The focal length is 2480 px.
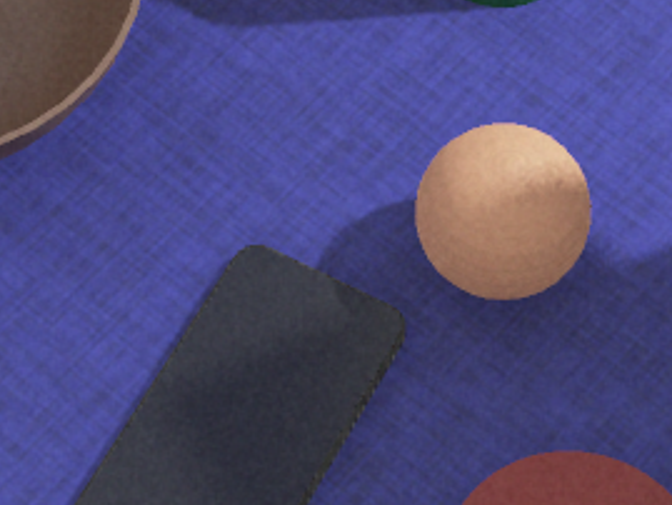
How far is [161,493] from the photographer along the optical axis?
0.903 m

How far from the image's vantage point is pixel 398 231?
97.2cm

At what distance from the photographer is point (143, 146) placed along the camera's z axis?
0.988m

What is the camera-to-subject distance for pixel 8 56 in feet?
3.290

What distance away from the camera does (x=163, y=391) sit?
0.924 metres
